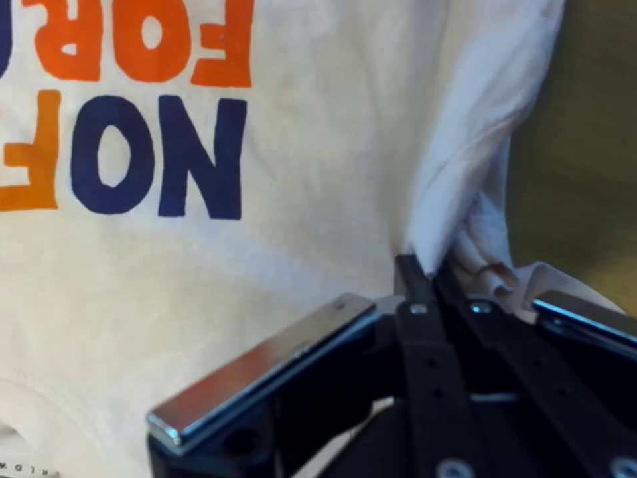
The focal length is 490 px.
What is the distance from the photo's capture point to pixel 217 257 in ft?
0.62

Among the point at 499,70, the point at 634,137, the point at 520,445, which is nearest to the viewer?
the point at 520,445

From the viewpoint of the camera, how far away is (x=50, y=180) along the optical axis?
0.627 feet

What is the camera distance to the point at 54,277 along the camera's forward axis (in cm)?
19.6

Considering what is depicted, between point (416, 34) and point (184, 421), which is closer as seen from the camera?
point (184, 421)

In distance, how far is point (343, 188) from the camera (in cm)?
18.1

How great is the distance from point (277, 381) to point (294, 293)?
0.293ft

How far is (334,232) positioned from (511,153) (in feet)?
0.24

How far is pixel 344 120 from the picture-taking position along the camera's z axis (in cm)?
17.8

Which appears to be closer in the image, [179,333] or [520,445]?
[520,445]

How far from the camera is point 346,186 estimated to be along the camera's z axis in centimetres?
18.1

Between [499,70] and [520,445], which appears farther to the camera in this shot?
[499,70]

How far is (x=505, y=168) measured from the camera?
0.586 feet

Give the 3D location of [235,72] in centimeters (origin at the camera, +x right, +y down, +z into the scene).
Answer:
(-3.0, -6.1, 18.0)

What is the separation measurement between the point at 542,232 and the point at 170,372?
0.16 meters

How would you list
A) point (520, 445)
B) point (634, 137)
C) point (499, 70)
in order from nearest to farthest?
1. point (520, 445)
2. point (499, 70)
3. point (634, 137)

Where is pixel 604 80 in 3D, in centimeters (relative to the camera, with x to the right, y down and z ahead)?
(10.6, -5.8, 17.5)

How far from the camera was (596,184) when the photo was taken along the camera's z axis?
182 mm

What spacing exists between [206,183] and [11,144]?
0.07m

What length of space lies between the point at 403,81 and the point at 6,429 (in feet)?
0.69

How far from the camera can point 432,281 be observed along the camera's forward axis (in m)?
0.15

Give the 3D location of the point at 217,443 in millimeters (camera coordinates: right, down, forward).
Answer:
(-17, 35, 85)

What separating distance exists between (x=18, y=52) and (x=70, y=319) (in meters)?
0.10
